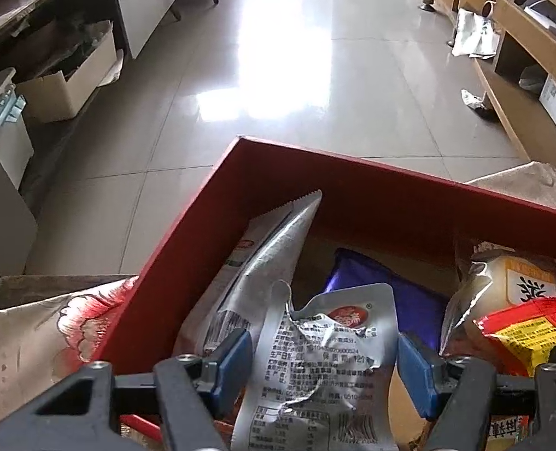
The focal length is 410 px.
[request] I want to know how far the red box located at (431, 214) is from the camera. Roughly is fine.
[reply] That's 0.24 meters.
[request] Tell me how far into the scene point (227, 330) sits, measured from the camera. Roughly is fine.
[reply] Somewhere near 0.19 meters.
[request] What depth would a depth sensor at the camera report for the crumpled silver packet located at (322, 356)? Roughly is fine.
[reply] The camera is 0.13 meters from the crumpled silver packet located at (322, 356).
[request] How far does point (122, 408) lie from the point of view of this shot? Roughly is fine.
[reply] Roughly 0.09 meters from the viewpoint.
